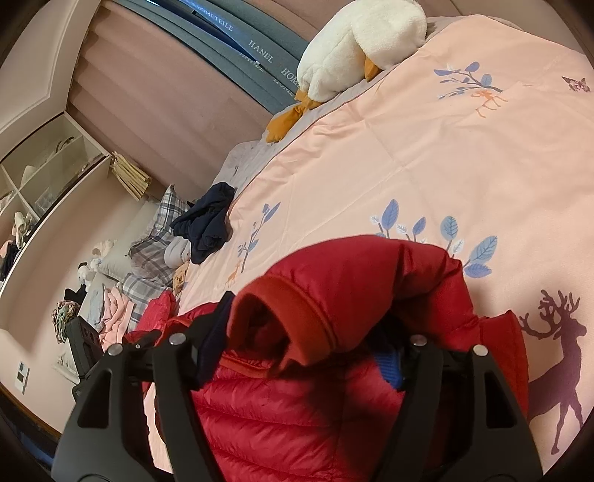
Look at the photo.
Which one is closer up, the surface at (429, 84) or the surface at (182, 93)?
The surface at (429, 84)
At what distance from the camera does the surface at (286, 247) appear? Report lengths in cm. No need to be exact.
About 40 cm
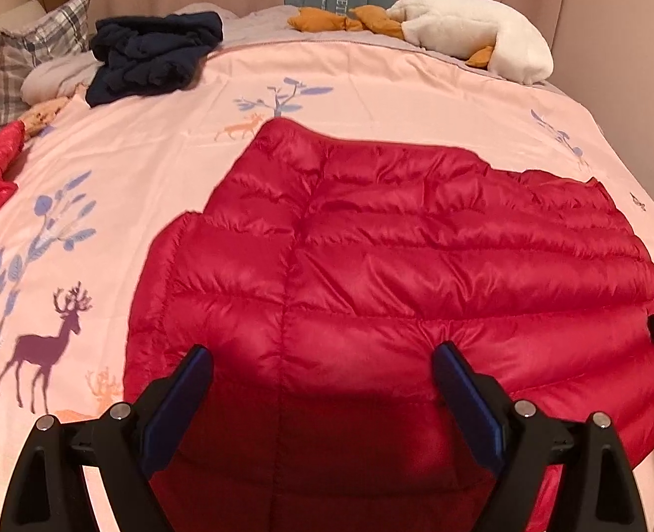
Which one is closer up, the surface at (178, 142) or the surface at (321, 191)?
The surface at (321, 191)
At what distance from the camera does the surface at (319, 67) appear? Report lengths in cm. No need to be exact.
About 51 cm
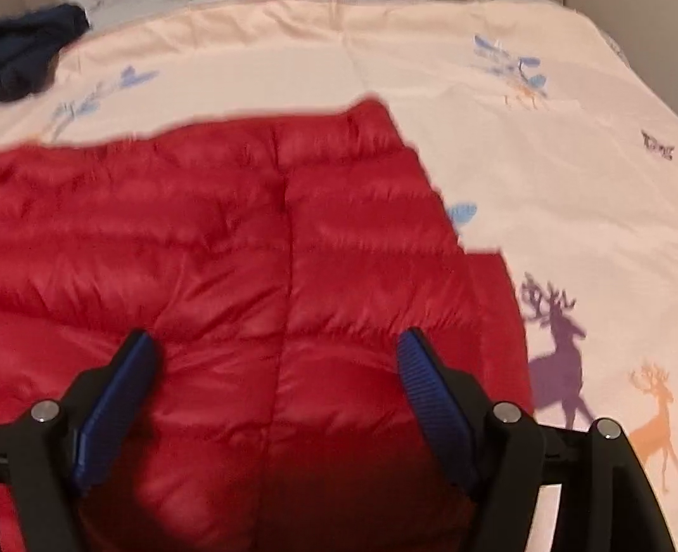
Which one is closer up, the surface at (317, 209) or the surface at (492, 100)?
The surface at (317, 209)
At what distance from the camera does the surface at (296, 301) appear? Report lengths in cm. No need to be exact.
About 12 cm
